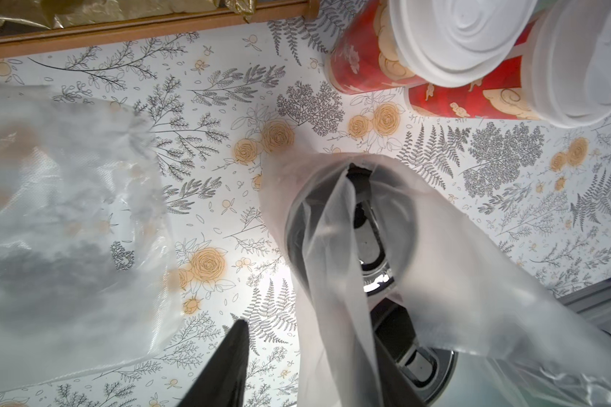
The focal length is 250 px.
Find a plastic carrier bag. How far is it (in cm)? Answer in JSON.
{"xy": [59, 301], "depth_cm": 28.1}
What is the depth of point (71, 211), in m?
0.266
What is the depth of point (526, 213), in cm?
41.6
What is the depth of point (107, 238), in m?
0.279
